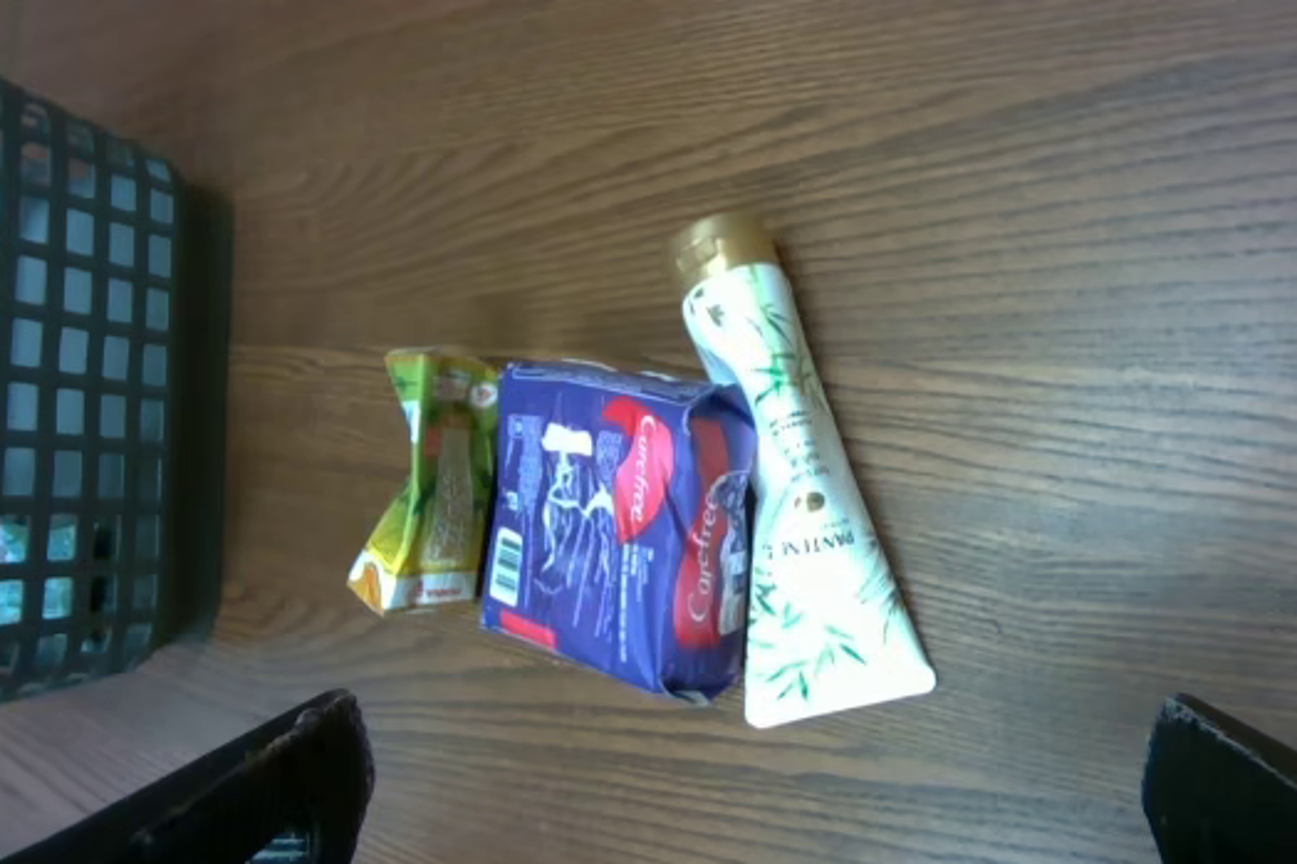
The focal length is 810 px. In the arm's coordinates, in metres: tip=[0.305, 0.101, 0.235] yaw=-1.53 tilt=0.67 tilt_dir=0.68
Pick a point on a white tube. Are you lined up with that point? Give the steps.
White tube: at (835, 644)
Where the gripper would land if lowered vertically: (1020, 583)
Offset right in the picture ≈ -0.066 m
Offset up in the picture ≈ -0.024 m
Picture right, in the arm's axes = (cos(yaw), sin(yaw)) = (cos(-1.53), sin(-1.53)) = (0.041, -0.999)
Picture up, in the arm's axes = (-sin(yaw), cos(yaw)) = (0.999, 0.041)
Move = offset right · picture right + offset up · picture up = -0.066 · (0.041, -0.999) + (-0.024) · (0.999, 0.041) = (-0.027, 0.065) m
Target = tip + move = (0.305, 0.101) + (-0.027, 0.065) = (0.278, 0.166) m
Length of the move = √((-0.027)² + 0.065²) = 0.070 m
Lined up (within 0.02 m)? 0.070 ≥ 0.02, so no
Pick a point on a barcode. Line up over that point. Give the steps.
Barcode: at (508, 543)
Where the gripper would land if lowered vertically: (1020, 583)
Offset right in the picture ≈ -0.212 m
Offset up in the picture ≈ 0.013 m
Picture right, in the arm's axes = (cos(yaw), sin(yaw)) = (cos(-1.53), sin(-1.53)) = (0.041, -0.999)
Picture up, in the arm's axes = (-sin(yaw), cos(yaw)) = (0.999, 0.041)
Move = offset right · picture right + offset up · picture up = -0.212 · (0.041, -0.999) + 0.013 · (0.999, 0.041) = (0.004, 0.212) m
Target = tip + move = (0.305, 0.101) + (0.004, 0.212) = (0.309, 0.313) m
Length of the move = √(0.004² + 0.212²) = 0.212 m
Already lined up (within 0.02 m)? 0.212 ≥ 0.02, so no
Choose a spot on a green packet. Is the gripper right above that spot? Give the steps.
Green packet: at (417, 568)
Where the gripper would land if lowered vertically: (1020, 583)
Offset right in the picture ≈ -0.279 m
Offset up in the picture ≈ -0.002 m
Picture right, in the arm's axes = (cos(yaw), sin(yaw)) = (cos(-1.53), sin(-1.53)) = (0.041, -0.999)
Picture up, in the arm's axes = (-sin(yaw), cos(yaw)) = (0.999, 0.041)
Move = offset right · picture right + offset up · picture up = -0.279 · (0.041, -0.999) + (-0.002) · (0.999, 0.041) = (-0.013, 0.279) m
Target = tip + move = (0.305, 0.101) + (-0.013, 0.279) = (0.292, 0.380) m
Length of the move = √((-0.013)² + 0.279²) = 0.279 m
Lined up (within 0.02 m)? 0.279 ≥ 0.02, so no
